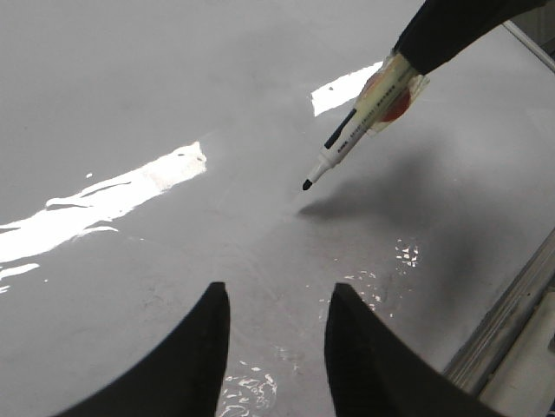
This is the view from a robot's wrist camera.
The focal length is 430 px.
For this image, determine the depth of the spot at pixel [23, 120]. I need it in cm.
Estimated at 24.0 centimetres.
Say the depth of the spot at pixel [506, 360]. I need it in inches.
Roughly 10.2 inches.
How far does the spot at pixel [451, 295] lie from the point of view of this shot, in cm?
28.6 centimetres.
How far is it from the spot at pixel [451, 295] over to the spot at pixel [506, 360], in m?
Looks like 0.047 metres.
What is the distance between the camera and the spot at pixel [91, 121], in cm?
Around 25.6 centimetres.
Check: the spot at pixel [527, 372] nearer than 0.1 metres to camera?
no
